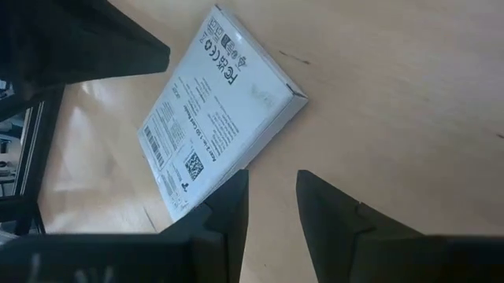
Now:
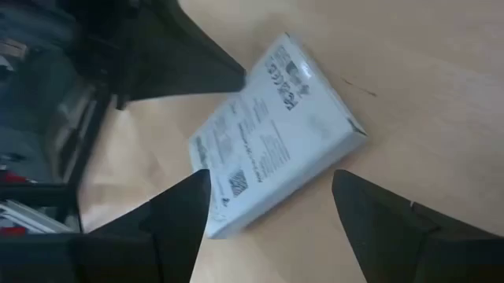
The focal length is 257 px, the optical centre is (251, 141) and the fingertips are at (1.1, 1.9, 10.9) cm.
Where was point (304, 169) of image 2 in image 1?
[253, 141]
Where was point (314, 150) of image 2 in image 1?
[260, 120]
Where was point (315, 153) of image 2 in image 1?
[261, 123]
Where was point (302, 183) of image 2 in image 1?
[254, 155]
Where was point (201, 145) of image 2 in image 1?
[151, 133]
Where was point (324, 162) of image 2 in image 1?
[271, 131]
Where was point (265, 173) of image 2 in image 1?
[217, 151]
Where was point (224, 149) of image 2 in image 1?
[175, 134]
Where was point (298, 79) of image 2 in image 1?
[235, 52]
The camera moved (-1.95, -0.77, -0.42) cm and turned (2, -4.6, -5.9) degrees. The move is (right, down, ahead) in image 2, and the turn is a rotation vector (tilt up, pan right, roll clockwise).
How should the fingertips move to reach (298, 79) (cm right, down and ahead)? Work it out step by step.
Match in image 1: (235, 52)
Lens distortion: small
Without the rotation = (235, 52) rotated by (-2, 4.6, 5.9) degrees = (264, 62)
Parallax in x = 264 - 298 = -34 px
Pixels from centre = 264 - 251 = 13 px
Depth = (focal length * move right - pixels from centre * move ahead) / parallax = (257 * (-1.95) - 13 * (-0.42)) / (-34) = (-501.15 - (-5.46)) / (-34) = -495.69 / (-34) = 14.6 cm
Right of the camera = (x - centre x) * depth / focal length = (298 - 251) * 14.6 / 257 = 2.7 cm
Down from the camera = (y - centre y) * depth / focal length = (79 - 141) * 14.6 / 257 = -3.5 cm
From the fingertips = (right, down, depth) - fingertips = (2.7, -3.5, 14.6) - (1.1, 1.9, 10.9) = (1.6, -5.4, 3.7) cm
Between the fingers? no
